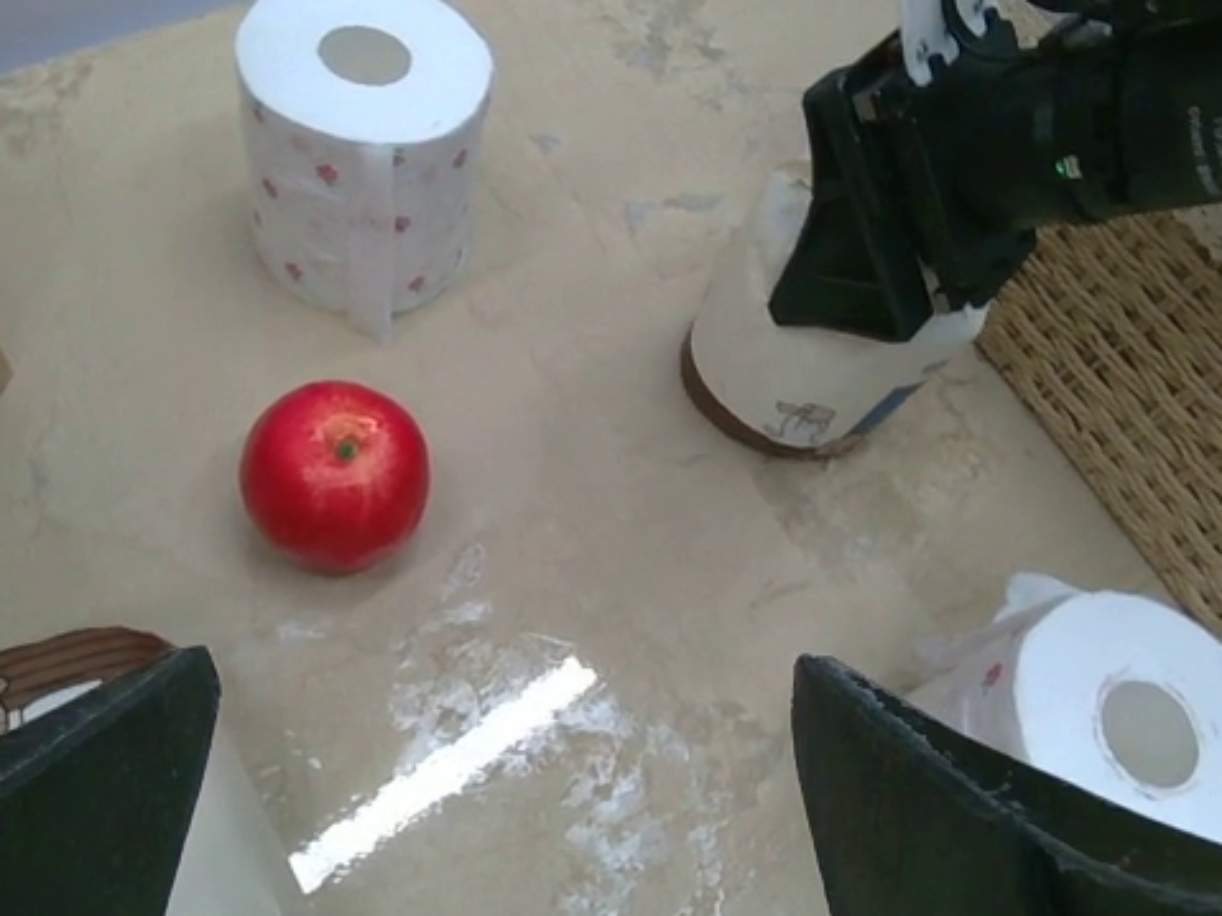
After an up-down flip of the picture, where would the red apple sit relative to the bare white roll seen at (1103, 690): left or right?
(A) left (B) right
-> A
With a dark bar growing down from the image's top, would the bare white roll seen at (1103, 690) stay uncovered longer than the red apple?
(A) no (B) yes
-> B
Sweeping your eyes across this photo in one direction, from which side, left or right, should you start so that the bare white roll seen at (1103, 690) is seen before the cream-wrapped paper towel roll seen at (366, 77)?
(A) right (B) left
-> A
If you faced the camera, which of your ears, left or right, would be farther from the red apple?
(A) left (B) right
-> A
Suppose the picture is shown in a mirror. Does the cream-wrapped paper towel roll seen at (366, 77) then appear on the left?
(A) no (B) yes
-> A
